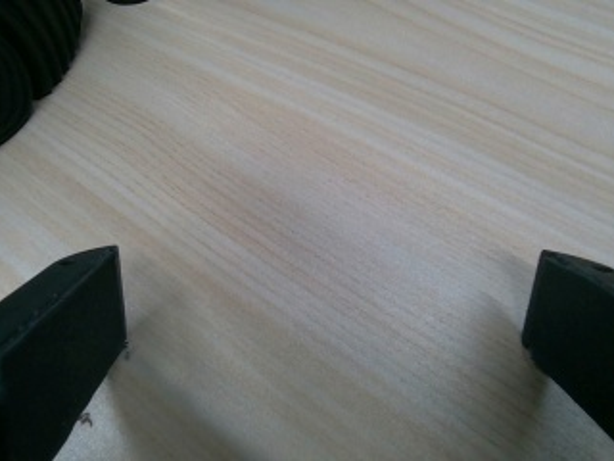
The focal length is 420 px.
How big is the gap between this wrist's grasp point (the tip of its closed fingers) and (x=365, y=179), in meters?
0.027

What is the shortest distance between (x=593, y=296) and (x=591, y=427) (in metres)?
0.038

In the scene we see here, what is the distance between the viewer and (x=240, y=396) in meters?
0.091

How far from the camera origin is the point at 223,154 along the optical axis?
0.391ft

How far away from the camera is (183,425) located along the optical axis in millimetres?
88

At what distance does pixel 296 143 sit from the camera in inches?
4.80

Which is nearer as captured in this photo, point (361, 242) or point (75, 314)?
point (75, 314)

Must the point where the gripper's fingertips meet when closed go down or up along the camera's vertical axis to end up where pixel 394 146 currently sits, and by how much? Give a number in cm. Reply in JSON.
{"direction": "up", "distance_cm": 3.3}

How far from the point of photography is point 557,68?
139 mm

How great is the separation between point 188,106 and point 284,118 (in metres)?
0.030

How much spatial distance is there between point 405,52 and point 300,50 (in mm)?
35

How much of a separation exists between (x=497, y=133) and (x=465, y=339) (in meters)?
0.063

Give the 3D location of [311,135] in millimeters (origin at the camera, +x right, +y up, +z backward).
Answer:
(1, 28, -123)

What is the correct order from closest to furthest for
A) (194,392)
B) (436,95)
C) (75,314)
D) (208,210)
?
(75,314) → (194,392) → (208,210) → (436,95)

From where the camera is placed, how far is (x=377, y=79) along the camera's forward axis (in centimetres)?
13.4

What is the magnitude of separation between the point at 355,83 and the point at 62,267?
100 mm

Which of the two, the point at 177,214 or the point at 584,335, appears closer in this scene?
the point at 584,335

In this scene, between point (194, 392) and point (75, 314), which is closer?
point (75, 314)

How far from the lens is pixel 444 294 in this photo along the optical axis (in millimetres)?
104

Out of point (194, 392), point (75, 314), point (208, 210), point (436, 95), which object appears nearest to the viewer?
point (75, 314)

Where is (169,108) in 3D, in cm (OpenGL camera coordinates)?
(-4.2, 3.8, -12.6)

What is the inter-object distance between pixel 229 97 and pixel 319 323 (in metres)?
0.075

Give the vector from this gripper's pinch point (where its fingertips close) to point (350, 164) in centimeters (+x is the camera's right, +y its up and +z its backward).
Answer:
(1.0, 2.7, -0.7)

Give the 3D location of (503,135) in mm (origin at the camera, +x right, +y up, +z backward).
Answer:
(58, 28, -126)

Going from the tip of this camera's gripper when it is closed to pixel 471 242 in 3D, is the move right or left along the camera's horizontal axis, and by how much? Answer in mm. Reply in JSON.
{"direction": "right", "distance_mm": 41}

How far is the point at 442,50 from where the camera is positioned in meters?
0.141

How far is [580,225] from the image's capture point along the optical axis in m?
0.114
